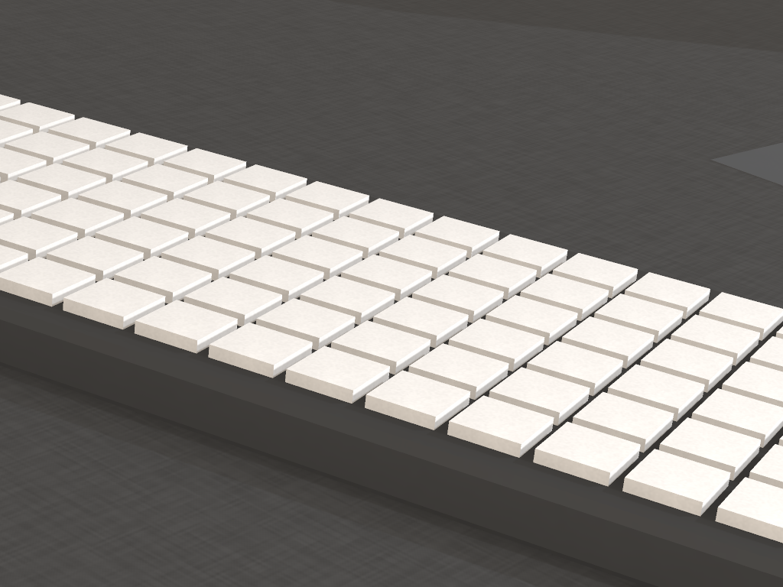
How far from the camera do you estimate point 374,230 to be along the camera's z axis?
1.645 feet

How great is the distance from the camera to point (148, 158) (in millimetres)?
537

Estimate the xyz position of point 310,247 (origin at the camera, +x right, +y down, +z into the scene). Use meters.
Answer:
(-0.020, -0.011, 0.485)

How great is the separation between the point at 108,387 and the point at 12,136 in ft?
0.446

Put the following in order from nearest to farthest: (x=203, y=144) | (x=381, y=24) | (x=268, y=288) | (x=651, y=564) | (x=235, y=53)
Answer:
(x=651, y=564) → (x=268, y=288) → (x=203, y=144) → (x=235, y=53) → (x=381, y=24)

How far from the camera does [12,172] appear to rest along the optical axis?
51.3 centimetres

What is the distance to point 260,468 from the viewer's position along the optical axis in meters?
0.410

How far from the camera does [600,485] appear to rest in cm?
38.8

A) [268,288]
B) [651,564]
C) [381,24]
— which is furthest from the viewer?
[381,24]

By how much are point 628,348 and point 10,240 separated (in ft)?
0.477

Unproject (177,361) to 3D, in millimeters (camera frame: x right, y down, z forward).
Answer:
(-45, 14, 421)

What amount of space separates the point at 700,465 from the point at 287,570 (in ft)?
0.278

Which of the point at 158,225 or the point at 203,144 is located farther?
the point at 203,144

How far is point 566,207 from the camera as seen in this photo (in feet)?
1.929

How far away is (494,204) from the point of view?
0.584 meters

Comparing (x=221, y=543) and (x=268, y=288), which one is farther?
(x=268, y=288)

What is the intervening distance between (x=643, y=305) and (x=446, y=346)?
6.0cm

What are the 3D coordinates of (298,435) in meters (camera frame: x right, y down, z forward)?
(-0.019, 0.029, 0.408)

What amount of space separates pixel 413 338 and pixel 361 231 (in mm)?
67

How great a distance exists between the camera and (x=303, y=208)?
1.677 ft

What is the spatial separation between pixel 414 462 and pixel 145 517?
0.176 feet

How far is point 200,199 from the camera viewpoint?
0.509 meters

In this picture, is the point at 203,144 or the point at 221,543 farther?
the point at 203,144
